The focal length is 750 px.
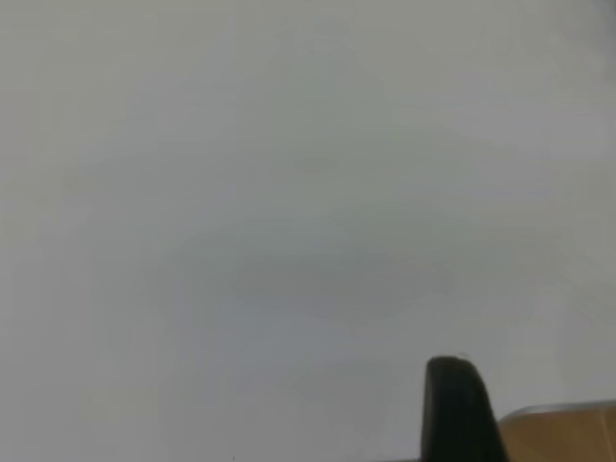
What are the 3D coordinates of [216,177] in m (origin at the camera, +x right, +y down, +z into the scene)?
(-0.062, -0.037, 0.514)

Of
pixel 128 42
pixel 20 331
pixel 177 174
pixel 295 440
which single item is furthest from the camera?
pixel 128 42

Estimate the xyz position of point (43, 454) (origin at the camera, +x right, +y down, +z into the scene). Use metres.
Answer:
(-0.151, 0.128, 0.436)

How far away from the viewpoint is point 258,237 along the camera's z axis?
49.2cm

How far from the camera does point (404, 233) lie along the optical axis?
1.602ft

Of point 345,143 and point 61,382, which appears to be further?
point 345,143

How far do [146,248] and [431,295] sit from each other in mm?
186

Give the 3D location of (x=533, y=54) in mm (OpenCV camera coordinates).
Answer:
(164, -129, 548)

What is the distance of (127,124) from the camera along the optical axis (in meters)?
0.536

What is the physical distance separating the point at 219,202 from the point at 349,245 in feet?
0.305

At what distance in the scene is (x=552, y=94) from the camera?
53.1cm

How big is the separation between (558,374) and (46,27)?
1.450 feet

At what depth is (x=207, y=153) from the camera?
522 millimetres

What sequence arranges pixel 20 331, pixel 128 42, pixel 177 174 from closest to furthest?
1. pixel 20 331
2. pixel 177 174
3. pixel 128 42

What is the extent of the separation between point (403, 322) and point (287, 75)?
0.206 metres

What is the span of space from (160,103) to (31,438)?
24.2 cm

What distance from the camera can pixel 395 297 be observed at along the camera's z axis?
18.45 inches

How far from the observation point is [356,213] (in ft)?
1.628

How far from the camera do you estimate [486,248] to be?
0.481m

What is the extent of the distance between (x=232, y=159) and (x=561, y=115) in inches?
9.08

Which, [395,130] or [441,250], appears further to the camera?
[395,130]

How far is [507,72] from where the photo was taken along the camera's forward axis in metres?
0.542

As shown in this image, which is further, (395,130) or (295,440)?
(395,130)
